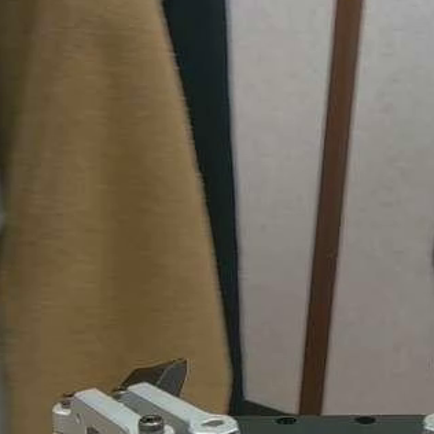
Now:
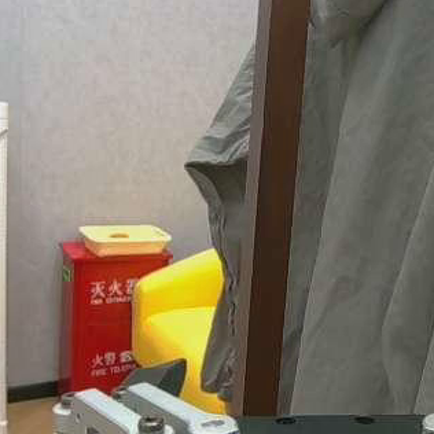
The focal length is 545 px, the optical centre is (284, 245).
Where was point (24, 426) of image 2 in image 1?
out of view
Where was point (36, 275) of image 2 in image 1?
out of view
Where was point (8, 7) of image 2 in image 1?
out of view
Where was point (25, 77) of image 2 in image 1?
out of view
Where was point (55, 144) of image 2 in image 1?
out of view
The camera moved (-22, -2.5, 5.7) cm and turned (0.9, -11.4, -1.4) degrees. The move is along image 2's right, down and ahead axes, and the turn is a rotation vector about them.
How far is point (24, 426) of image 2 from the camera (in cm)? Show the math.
Match in image 1: out of view, so can't triangulate
Depth by eye ~ 171.4 cm
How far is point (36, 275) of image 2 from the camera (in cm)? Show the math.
Match in image 1: out of view, so can't triangulate
Depth by eye ~ 183.9 cm
